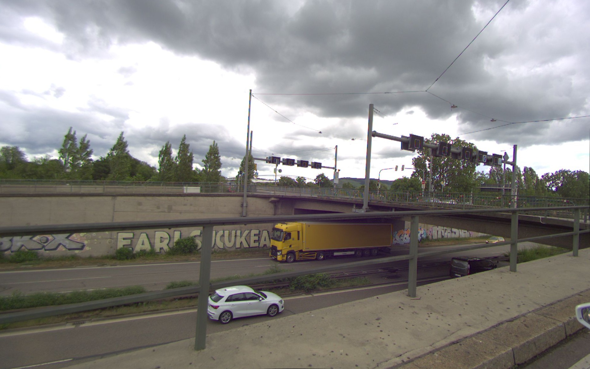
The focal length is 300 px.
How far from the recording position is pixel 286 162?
5769 centimetres

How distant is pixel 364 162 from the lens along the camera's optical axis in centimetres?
2510

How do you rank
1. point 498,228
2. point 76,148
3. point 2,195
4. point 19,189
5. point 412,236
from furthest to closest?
point 412,236 > point 76,148 > point 19,189 > point 2,195 > point 498,228

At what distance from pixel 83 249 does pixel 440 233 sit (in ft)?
180

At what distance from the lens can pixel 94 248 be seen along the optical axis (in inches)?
1106

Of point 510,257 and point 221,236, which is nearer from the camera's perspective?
point 221,236

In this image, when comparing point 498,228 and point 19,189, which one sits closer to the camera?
point 498,228

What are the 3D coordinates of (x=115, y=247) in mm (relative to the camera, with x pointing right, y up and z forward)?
(-17129, -5496, 28513)

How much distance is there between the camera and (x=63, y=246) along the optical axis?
88.5ft

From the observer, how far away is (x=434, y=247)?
4563cm

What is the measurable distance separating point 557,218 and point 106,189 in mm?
39054

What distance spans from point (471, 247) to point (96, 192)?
50.7m

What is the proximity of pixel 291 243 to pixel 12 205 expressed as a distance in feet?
79.8

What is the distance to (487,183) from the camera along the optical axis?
3117 inches

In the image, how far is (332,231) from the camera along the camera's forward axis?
34279mm

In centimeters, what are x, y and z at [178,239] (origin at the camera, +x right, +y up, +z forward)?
(-1242, -525, 3151)

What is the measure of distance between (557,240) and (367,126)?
46.8 ft

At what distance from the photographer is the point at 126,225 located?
29.4 metres

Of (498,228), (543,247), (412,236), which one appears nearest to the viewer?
(498,228)

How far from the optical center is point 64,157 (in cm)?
3521

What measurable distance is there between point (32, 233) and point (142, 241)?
27.8ft

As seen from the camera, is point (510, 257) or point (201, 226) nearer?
point (201, 226)

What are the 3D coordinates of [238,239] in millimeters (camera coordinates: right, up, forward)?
(-6799, -5869, 35078)
